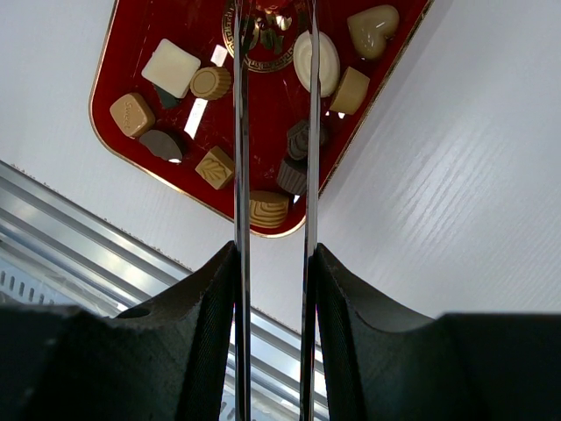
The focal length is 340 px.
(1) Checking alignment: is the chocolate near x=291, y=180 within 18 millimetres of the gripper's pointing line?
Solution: no
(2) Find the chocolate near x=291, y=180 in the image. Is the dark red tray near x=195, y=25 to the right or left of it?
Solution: left
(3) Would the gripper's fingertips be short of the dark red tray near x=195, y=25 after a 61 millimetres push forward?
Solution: yes
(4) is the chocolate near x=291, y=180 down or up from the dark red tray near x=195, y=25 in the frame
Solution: down
